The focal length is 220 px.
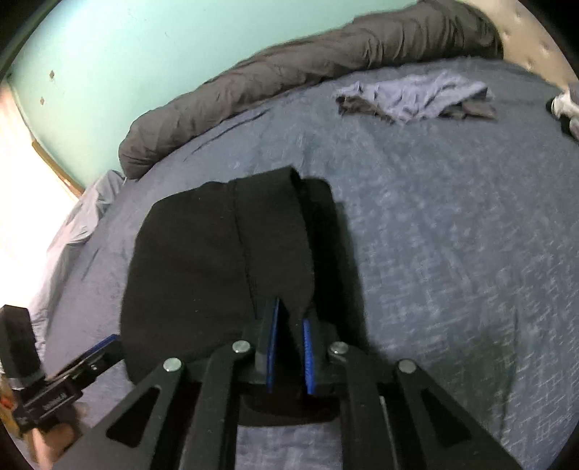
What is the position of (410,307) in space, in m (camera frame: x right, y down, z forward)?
(0.092, 0.044, 0.146)

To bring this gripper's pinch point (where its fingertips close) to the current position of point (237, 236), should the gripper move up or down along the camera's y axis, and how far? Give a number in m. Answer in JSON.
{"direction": "up", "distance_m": 0.045}

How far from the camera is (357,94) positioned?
342 mm

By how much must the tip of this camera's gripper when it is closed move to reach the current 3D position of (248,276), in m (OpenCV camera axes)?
(-0.025, -0.020, 0.003)

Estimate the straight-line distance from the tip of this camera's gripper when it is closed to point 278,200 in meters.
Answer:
0.075

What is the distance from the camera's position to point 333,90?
1.625 ft

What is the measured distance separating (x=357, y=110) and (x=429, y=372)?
1.374 feet

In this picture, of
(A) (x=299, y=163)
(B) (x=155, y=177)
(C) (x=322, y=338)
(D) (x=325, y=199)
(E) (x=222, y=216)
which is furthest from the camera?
(B) (x=155, y=177)

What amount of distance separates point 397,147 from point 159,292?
12.62 inches

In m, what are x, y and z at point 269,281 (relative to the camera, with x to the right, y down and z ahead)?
(-0.011, 0.018, 0.125)

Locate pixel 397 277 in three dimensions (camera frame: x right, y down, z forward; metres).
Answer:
(0.088, 0.023, 0.163)

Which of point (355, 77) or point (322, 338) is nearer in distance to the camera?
point (322, 338)

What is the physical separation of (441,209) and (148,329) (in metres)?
0.274

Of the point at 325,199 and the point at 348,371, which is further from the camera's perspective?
the point at 325,199

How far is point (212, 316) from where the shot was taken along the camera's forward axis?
0.424ft

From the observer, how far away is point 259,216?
14.9 cm

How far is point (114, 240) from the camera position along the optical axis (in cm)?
53.9

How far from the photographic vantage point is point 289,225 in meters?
0.139

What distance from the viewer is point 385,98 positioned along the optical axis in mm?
297

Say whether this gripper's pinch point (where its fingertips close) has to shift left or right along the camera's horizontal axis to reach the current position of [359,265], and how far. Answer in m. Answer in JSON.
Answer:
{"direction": "right", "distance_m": 0.060}

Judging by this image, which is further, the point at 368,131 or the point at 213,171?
the point at 213,171

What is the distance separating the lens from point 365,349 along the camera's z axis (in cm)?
14.3

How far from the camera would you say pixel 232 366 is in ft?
0.217

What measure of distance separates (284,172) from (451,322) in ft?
0.575

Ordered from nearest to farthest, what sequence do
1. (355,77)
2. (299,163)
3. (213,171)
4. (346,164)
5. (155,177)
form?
(346,164)
(299,163)
(213,171)
(355,77)
(155,177)

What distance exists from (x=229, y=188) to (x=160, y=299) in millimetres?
105

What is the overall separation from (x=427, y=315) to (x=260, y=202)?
14.9cm
